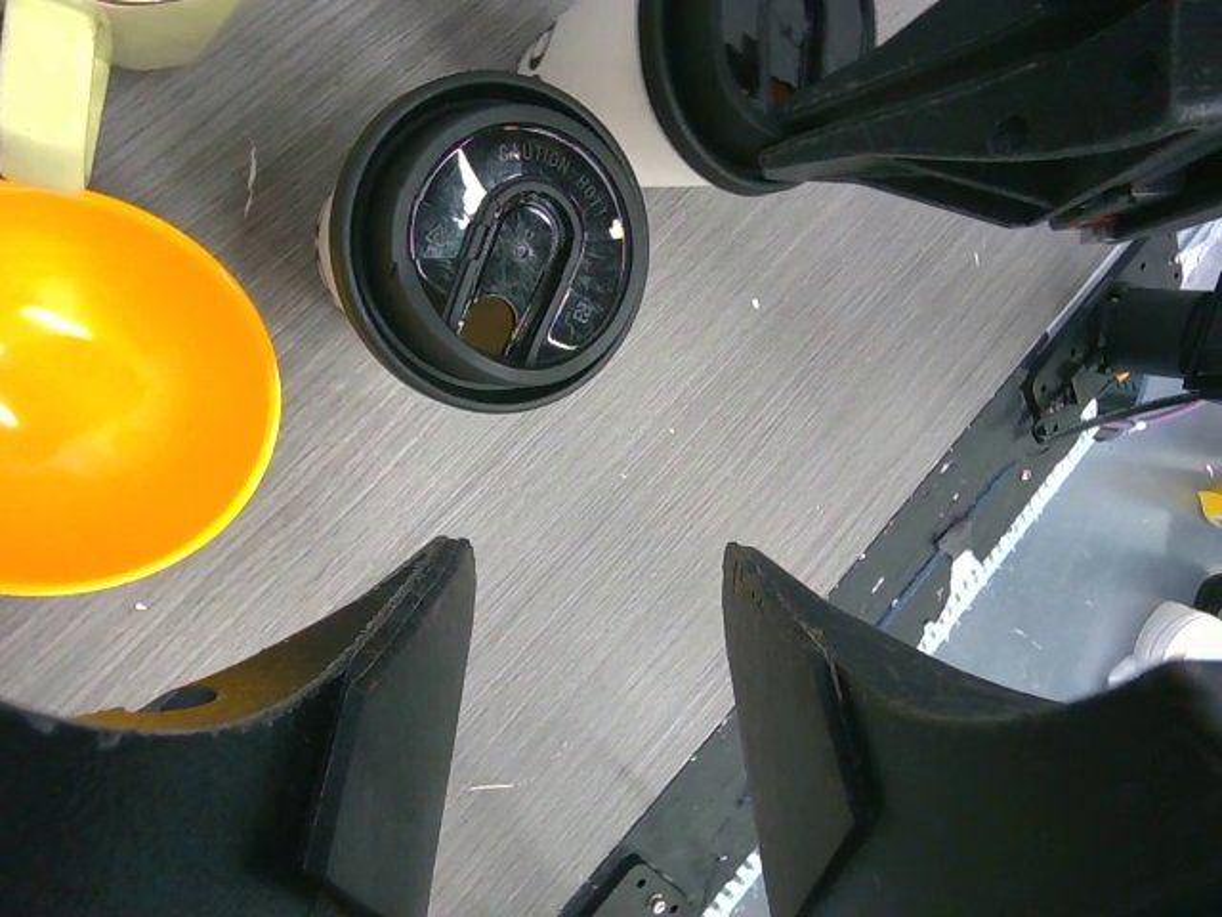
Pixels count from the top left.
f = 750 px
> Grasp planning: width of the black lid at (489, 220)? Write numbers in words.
eighty-two millimetres
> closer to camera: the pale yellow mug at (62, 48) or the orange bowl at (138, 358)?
the pale yellow mug
